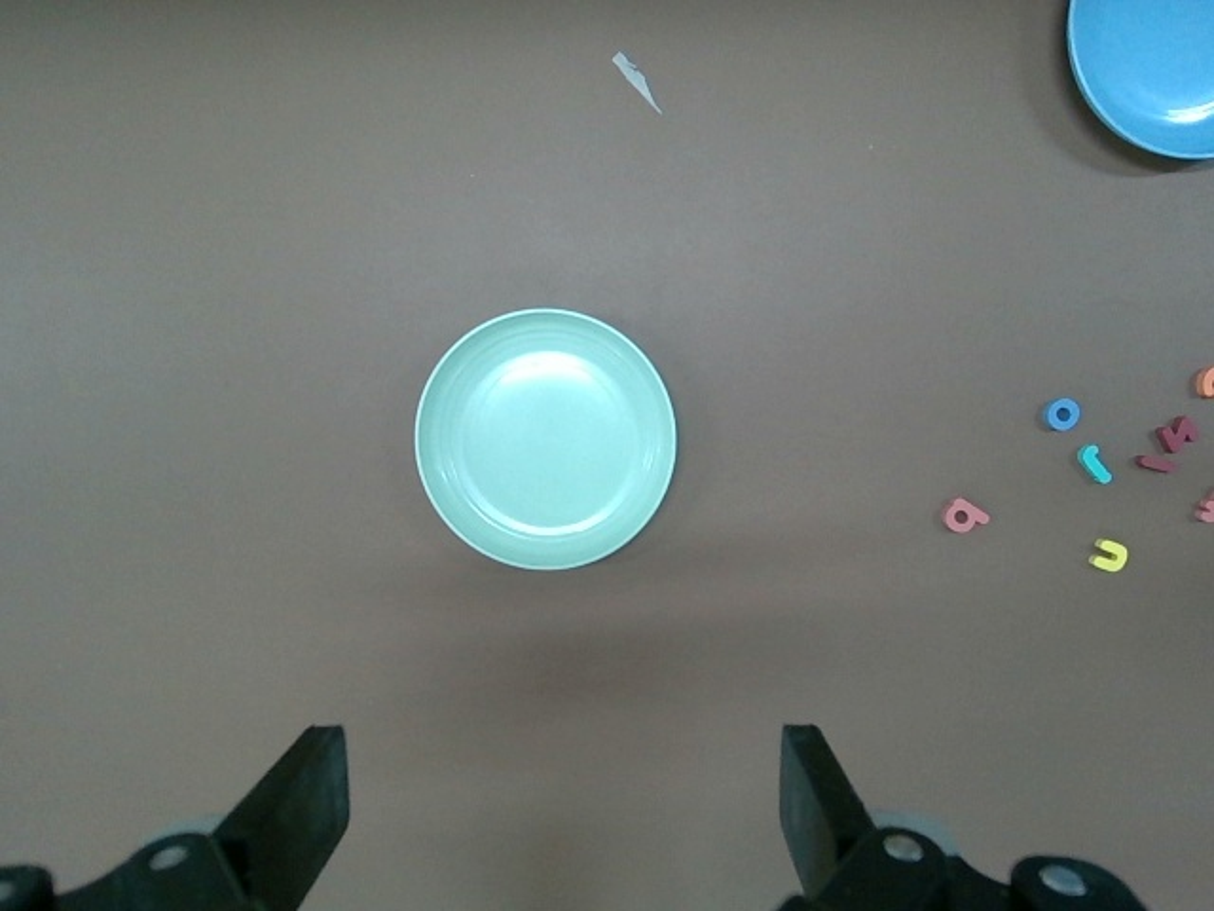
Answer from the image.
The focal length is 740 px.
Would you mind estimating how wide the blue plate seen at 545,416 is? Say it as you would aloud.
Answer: Nineteen centimetres.
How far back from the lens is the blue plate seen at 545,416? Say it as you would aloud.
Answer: Fifty-seven centimetres.
